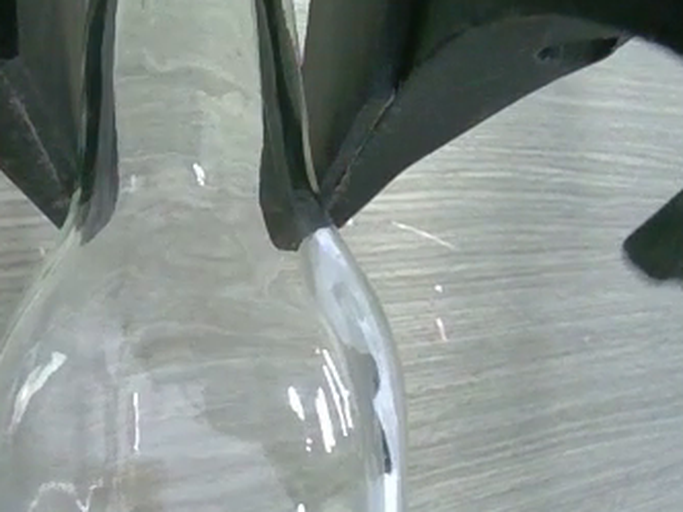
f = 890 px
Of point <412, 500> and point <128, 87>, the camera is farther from point <412, 500>.
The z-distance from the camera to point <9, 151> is ten centimetres.
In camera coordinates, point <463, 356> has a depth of forty centimetres.
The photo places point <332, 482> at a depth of twelve centimetres.
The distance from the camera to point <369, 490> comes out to twelve centimetres.
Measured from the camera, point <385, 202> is thirty-seven centimetres away.
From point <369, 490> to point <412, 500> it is twenty-six centimetres.
